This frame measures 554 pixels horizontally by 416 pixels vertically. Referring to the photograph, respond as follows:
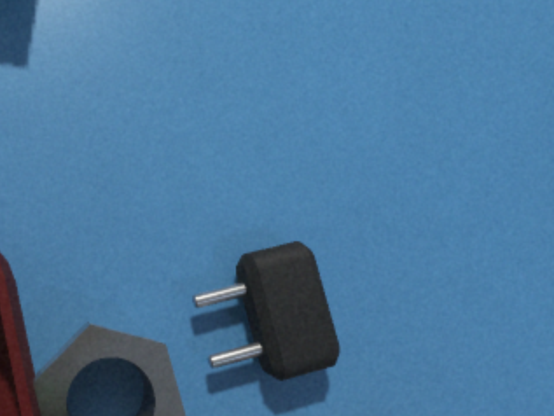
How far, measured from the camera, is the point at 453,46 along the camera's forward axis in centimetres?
22.7

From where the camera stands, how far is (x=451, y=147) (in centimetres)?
22.0

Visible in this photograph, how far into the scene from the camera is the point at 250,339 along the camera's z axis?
17.8 cm

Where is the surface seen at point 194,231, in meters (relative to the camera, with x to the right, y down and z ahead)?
(-0.027, 0.008, 0.177)

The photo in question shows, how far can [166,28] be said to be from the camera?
18.6 centimetres

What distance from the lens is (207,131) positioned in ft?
0.606

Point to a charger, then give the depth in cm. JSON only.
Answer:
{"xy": [280, 312], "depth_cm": 16.7}

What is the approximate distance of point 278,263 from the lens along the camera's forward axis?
17.0cm

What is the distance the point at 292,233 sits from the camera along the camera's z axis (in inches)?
7.50

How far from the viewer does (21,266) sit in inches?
6.01

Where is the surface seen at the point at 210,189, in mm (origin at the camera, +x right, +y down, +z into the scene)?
(-23, -6, 182)
